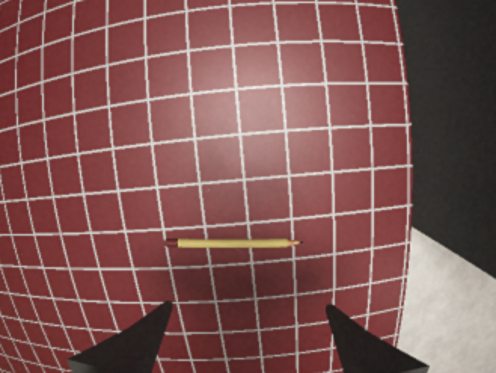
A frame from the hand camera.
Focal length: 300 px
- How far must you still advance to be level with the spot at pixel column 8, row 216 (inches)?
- About 3.5in
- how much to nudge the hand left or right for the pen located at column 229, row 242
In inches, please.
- 0.6in left
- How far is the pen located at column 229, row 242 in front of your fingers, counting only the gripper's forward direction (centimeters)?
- About 8.6cm
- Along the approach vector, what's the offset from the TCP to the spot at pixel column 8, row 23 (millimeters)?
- About 93mm
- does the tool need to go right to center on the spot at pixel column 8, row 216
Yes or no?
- No
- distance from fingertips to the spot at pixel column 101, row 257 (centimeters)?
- About 16.4cm
